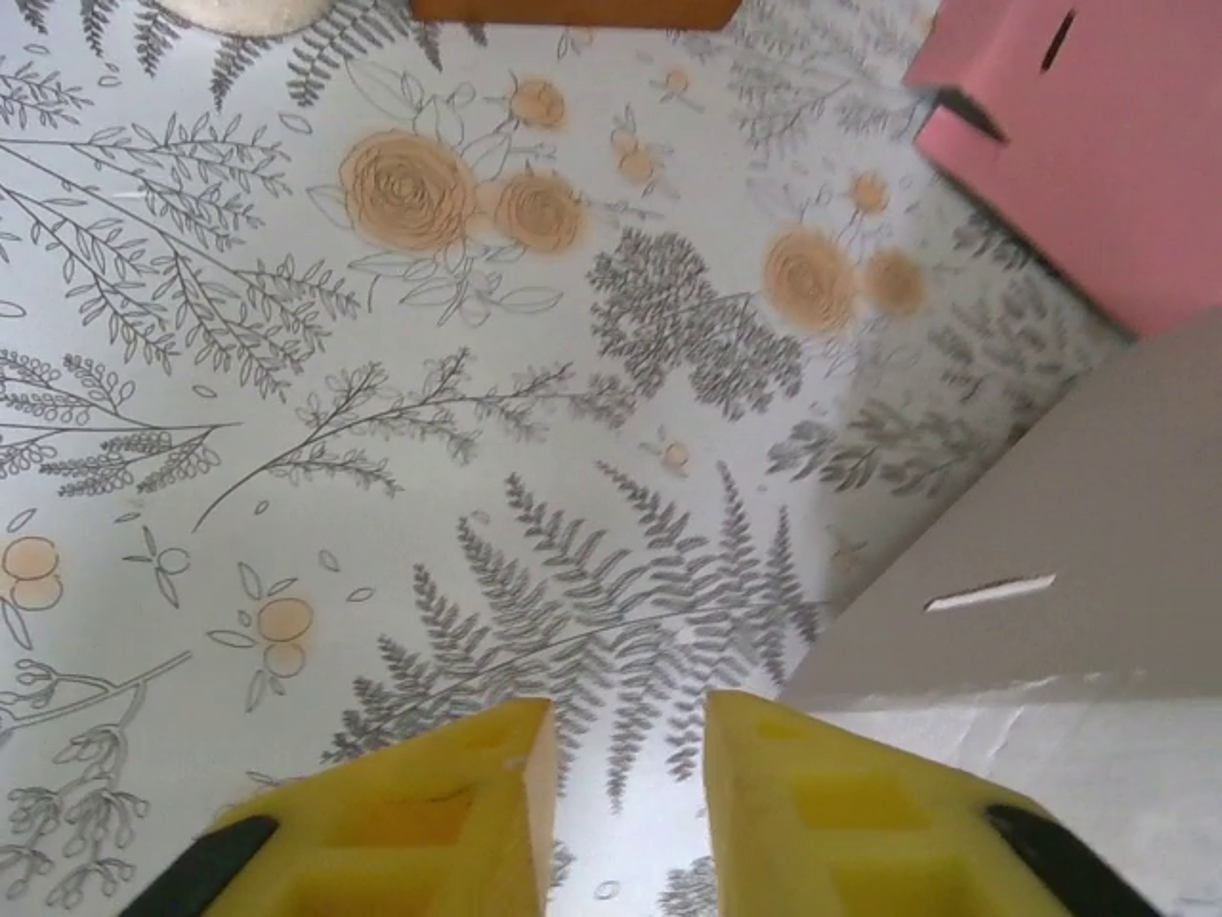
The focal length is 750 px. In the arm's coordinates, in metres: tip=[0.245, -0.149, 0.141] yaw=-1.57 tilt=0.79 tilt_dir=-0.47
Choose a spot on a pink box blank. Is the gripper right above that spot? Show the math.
Pink box blank: at (1100, 163)
Where the gripper would land: (443, 684)
Gap right in the image ≈ 0.281 m
Gap up in the image ≈ 0.217 m
Image right, in the arm's axes = (cos(yaw), sin(yaw)) = (cos(-1.57), sin(-1.57)) = (0.001, -1.000)
Image up, in the arm's axes = (-sin(yaw), cos(yaw)) = (1.000, 0.001)
Move = gap right × image right + gap up × image up = 0.281 × (0.001, -1.000) + 0.217 × (1.000, 0.001) = (0.217, -0.281) m
Goal = tip + move = (0.245, -0.149) + (0.217, -0.281) = (0.462, -0.430) m
Distance to move = √(0.217² + (-0.281)²) = 0.355 m
Lined up (within 0.02 m)? 0.355 ≥ 0.02, so no
